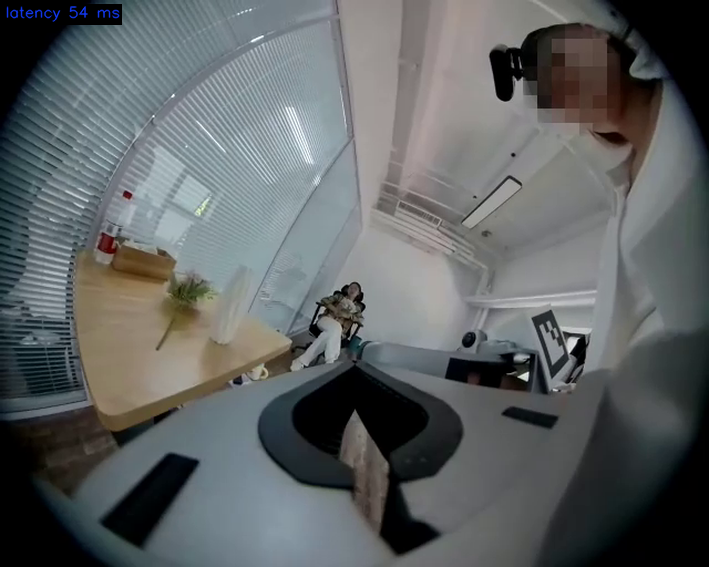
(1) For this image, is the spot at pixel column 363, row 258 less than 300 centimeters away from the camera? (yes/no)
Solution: No.
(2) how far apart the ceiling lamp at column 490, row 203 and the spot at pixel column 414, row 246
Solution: Looks like 210 centimeters.
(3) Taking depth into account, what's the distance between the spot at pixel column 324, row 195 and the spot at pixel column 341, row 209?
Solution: I'd say 59 centimeters.
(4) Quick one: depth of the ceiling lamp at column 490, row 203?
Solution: About 175 centimeters.
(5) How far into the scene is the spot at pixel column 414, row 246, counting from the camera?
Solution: Close to 380 centimeters.
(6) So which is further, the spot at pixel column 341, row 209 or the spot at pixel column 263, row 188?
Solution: the spot at pixel column 341, row 209
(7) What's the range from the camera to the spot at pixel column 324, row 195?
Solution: It's about 153 centimeters away.
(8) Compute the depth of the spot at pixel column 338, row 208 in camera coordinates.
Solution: Its depth is about 198 centimeters.
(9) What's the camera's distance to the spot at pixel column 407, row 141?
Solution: Roughly 221 centimeters.
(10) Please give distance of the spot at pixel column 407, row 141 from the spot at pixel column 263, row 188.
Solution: Around 264 centimeters, point to point.
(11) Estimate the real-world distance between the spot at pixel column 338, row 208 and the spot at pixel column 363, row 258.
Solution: It's about 185 centimeters.
